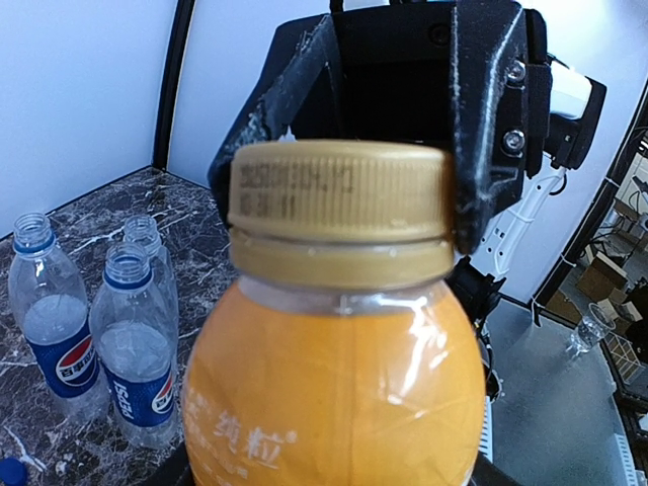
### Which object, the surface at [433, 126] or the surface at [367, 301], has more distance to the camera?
the surface at [433, 126]

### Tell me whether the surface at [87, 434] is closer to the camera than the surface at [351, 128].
no

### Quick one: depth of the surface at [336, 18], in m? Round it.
0.11 m

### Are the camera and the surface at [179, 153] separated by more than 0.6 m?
yes

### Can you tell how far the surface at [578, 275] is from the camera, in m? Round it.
2.83 m

